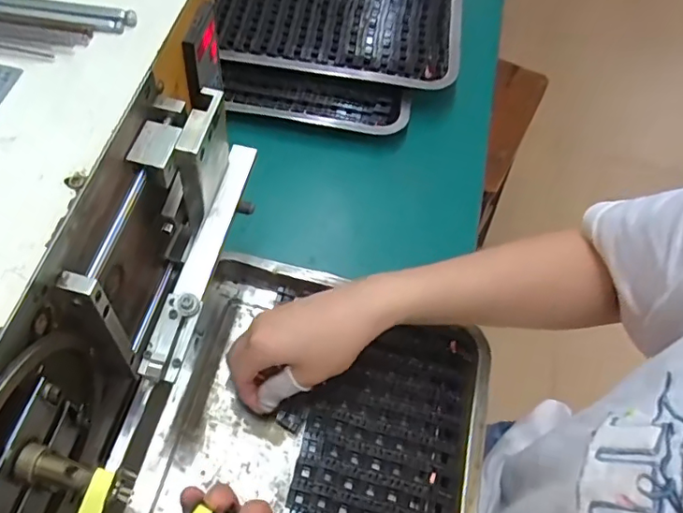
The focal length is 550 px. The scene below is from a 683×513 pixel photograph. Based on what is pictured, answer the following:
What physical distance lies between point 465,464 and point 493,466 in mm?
112

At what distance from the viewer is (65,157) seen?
29.1cm

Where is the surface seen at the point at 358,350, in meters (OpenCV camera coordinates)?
(0.011, 0.071, 0.417)

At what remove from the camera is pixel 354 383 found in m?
0.49

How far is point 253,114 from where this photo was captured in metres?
0.64

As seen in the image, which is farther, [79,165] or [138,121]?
[138,121]

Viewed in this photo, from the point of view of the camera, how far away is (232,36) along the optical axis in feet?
2.20

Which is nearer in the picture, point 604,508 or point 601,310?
point 604,508

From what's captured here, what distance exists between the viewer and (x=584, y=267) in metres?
0.44

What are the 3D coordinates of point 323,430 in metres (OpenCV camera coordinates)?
(-0.017, 0.147, 0.460)

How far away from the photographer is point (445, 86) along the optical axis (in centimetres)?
65.7

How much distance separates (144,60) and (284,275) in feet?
0.79

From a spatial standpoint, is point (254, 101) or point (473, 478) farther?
point (254, 101)

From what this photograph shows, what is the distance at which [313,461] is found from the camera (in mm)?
447

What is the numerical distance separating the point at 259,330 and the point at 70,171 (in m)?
0.19

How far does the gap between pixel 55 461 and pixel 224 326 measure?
0.24 metres

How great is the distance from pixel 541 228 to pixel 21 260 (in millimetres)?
1893

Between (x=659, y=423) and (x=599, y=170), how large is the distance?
1.68 m

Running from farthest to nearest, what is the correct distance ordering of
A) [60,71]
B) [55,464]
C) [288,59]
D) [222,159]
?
[288,59]
[222,159]
[60,71]
[55,464]

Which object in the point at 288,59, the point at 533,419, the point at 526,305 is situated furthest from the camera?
the point at 288,59

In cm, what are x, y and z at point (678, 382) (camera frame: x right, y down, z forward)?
(16.8, 6.4, 30.2)

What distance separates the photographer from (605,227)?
414 mm

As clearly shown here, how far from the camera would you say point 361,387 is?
1.595 feet
